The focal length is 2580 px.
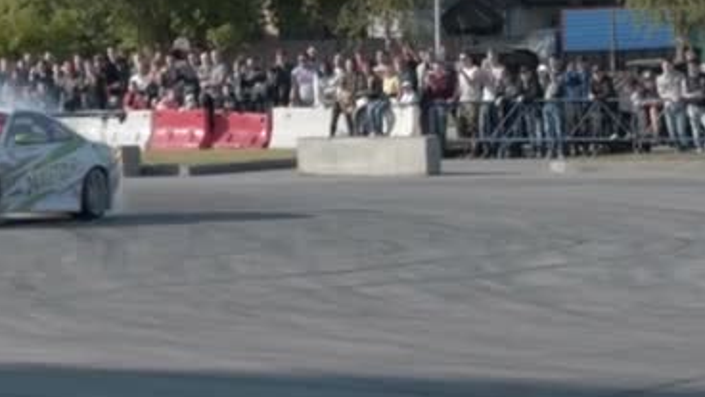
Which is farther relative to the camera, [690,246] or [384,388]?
[690,246]

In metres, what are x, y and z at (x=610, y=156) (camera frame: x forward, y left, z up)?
(39.98, -3.97, 0.65)

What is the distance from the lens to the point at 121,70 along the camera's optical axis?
162 feet

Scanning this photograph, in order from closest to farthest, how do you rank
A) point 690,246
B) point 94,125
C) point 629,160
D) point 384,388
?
point 384,388 → point 690,246 → point 629,160 → point 94,125

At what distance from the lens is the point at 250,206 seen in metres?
29.6

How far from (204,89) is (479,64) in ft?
18.0

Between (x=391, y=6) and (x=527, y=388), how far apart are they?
47309 mm

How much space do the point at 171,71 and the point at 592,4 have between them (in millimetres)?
28785

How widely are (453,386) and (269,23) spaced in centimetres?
5462

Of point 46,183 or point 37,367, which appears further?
point 46,183

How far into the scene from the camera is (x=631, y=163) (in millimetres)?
37666

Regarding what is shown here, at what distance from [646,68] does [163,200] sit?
835 inches

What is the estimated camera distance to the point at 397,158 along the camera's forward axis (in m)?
37.2

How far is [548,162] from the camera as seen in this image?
129ft

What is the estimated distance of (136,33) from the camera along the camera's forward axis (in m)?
63.2

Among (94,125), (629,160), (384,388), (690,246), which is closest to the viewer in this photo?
(384,388)

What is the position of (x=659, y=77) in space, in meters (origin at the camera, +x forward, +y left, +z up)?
(40.15, -4.76, 1.87)

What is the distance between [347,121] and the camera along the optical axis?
42893 mm

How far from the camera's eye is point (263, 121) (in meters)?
45.6

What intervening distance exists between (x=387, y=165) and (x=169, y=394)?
23.7m

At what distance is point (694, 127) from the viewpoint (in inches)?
1555

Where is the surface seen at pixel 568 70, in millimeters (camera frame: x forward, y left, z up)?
(41796, -3478, 2073)

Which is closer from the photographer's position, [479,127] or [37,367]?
[37,367]
